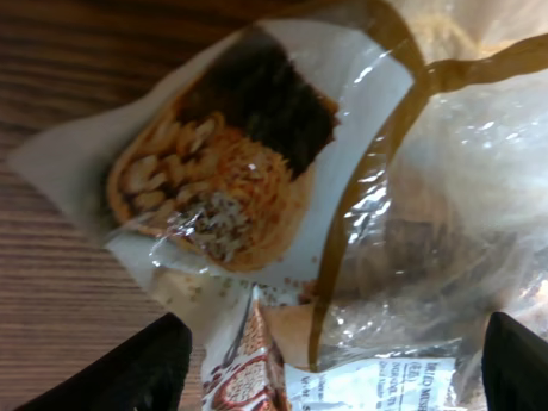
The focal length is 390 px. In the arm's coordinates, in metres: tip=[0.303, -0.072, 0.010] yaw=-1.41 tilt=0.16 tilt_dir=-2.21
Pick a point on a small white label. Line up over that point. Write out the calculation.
Small white label: at (372, 381)
Spot straight below the gripper: (327, 334)
Offset right in the image ≈ 0.009 m
Offset up in the image ≈ -0.002 m
Image right, in the arm's axes = (cos(yaw), sin(yaw)) = (cos(-1.41), sin(-1.41)) = (0.160, -0.987)
Image up, in the arm's axes = (-sin(yaw), cos(yaw)) = (0.987, 0.160)
Move = offset right * image right + offset up * image up = 0.009 * (0.160, -0.987) + (-0.002) * (0.987, 0.160) = (-0.001, -0.009) m
Goal = tip + move = (0.303, -0.072) + (-0.001, -0.009) = (0.302, -0.081) m
Distance to move = sqrt((-0.001)^2 + (-0.009)^2) = 0.009 m
Lined up before the move (within 0.02 m)? 0.009 < 0.02, so yes
